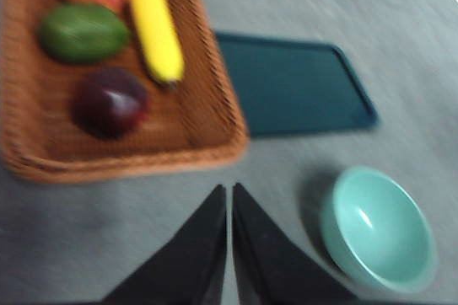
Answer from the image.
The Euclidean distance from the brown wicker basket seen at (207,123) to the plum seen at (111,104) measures 0.101 meters.
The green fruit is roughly 0.053 meters across.
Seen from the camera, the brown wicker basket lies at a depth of 0.373 meters.
